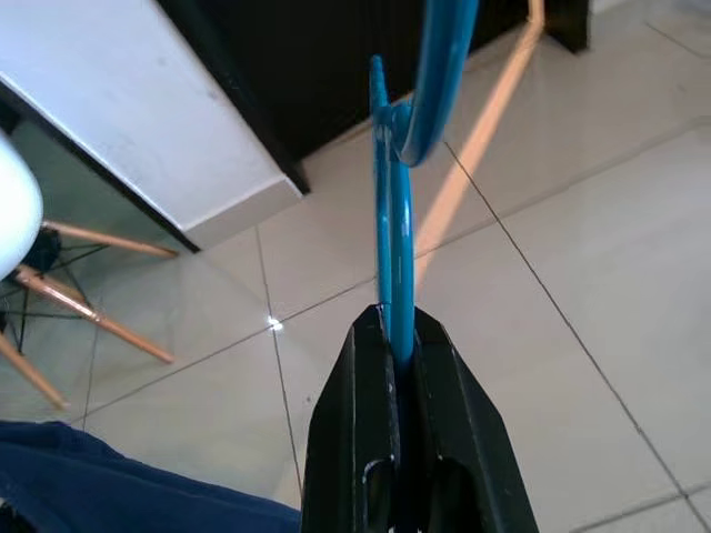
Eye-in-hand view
Next: point (282, 436) or point (526, 64), which is closer to the camera?
Point (282, 436) is the nearer one.
How much farther from the viewer is point (514, 268) than point (681, 475)? Use centimetres.
Depth difference is 24.4 centimetres.
Tell me if point (439, 130) is farther away than point (608, 328). Answer yes or no.
No.
Report the depth value at point (564, 198). Use centimetres.
Somewhere near 89.0 centimetres.
how far is point (514, 268) from point (564, 198) in real life
Use centimetres.
Estimated: 17.6 centimetres.
How much is the distance from point (608, 328) to point (681, 475)? Use centimetres.
Roughly 23.2 centimetres in a straight line.
Please give distance of point (526, 64) from point (439, 130). Use centimetres.
My estimate is 120.1 centimetres.
